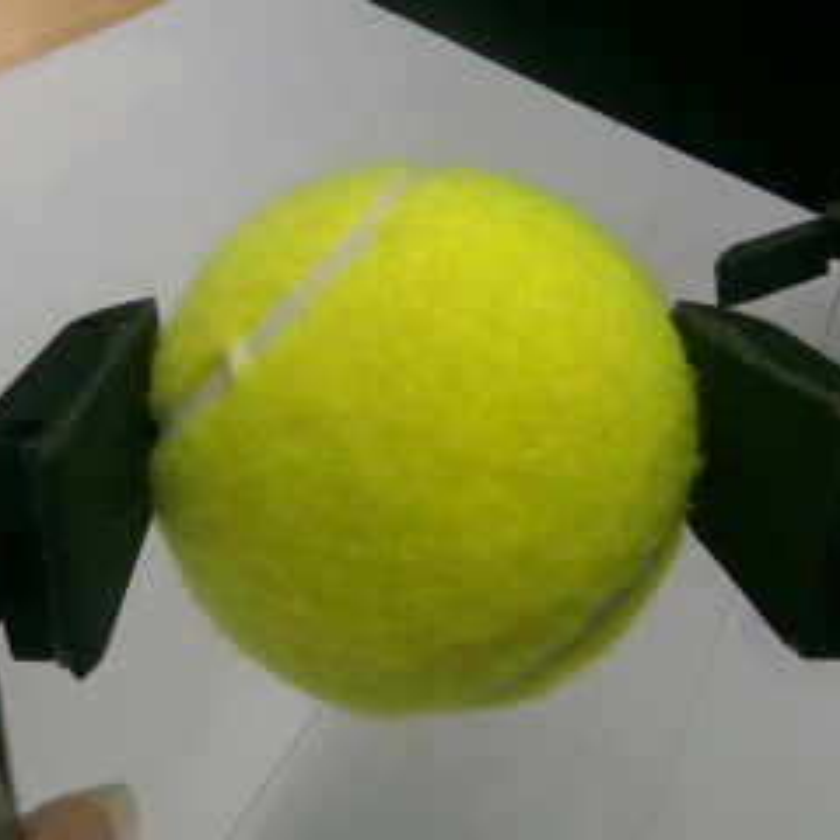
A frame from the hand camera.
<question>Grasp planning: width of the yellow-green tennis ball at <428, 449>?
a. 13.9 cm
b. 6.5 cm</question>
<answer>b</answer>
